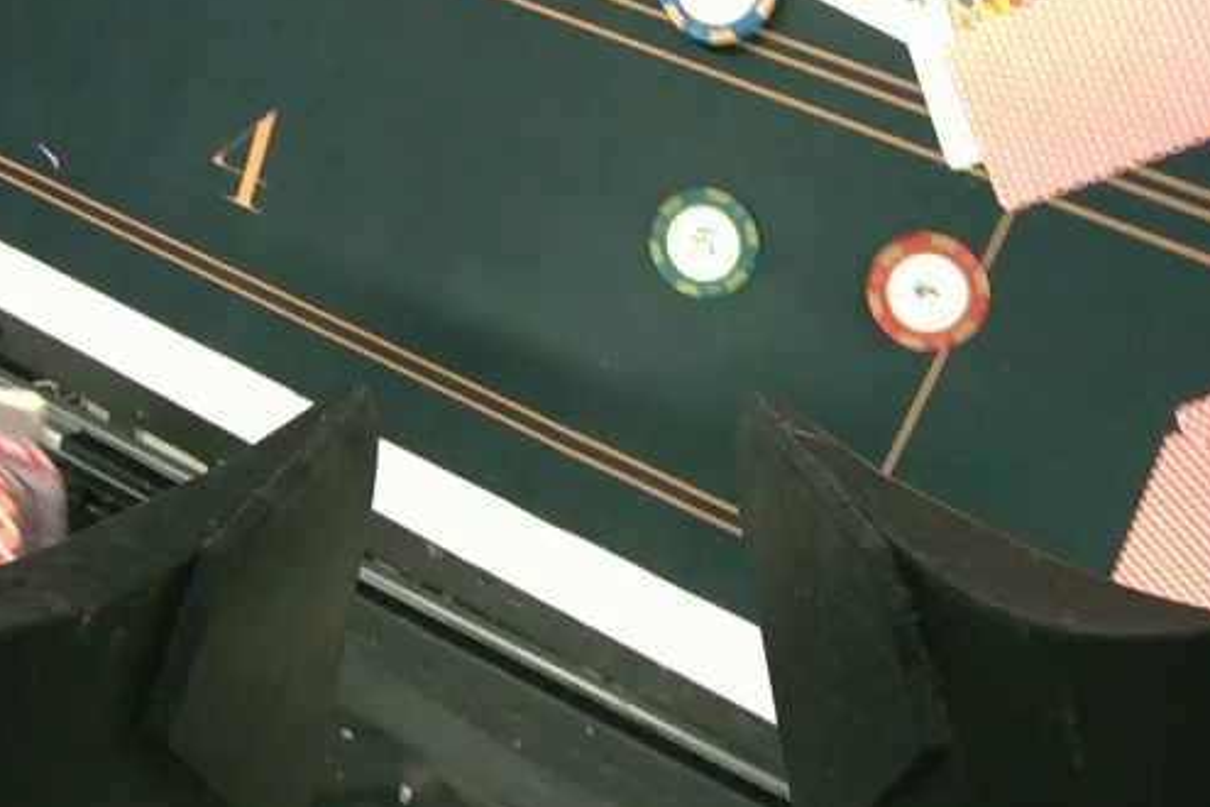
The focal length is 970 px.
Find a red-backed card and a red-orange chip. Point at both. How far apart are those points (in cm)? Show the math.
Red-backed card: pixel (1135, 62), depth ~ 31.1 cm
Red-orange chip: pixel (930, 292), depth ~ 33.4 cm
Offset in the image plane ~ 9.6 cm
Depth offset = 33.4 - 31.1 = 2.3 cm
Distance = sqrt(offset in the image plane**2 + depth offset**2) = sqrt(9.6**2 + 2.3**2) = 9.9 cm
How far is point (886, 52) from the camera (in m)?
0.334
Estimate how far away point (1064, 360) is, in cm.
33.0
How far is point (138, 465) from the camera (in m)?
0.461
